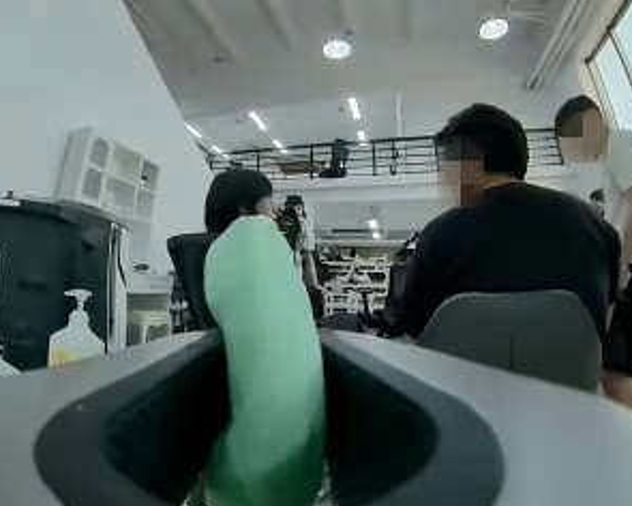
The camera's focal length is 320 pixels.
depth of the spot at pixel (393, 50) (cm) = 511.2
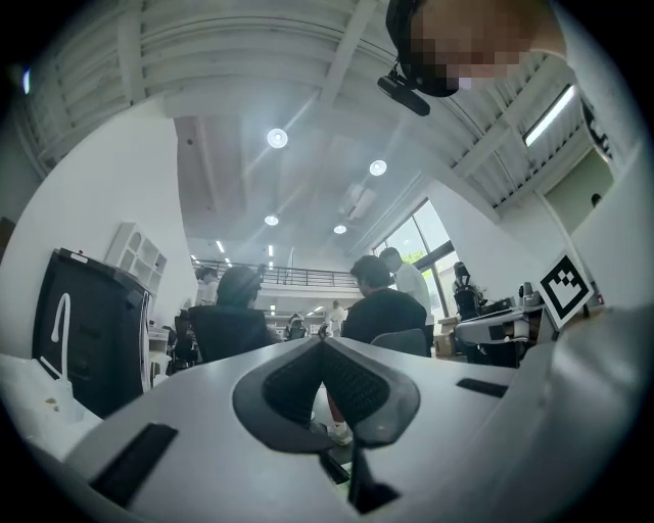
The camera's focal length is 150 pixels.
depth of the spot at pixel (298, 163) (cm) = 417.3
